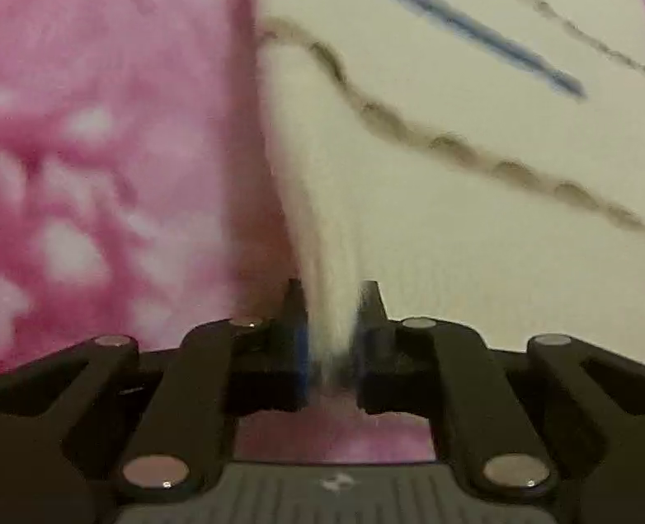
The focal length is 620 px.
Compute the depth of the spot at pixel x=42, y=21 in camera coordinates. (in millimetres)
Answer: 169 mm
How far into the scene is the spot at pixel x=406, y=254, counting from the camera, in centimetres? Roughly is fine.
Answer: 19 cm
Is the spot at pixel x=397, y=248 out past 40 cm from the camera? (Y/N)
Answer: N
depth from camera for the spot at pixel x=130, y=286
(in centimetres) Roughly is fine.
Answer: 15 cm
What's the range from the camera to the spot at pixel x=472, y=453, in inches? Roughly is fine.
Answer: 3 in
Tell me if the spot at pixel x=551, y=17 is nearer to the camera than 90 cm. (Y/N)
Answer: Y
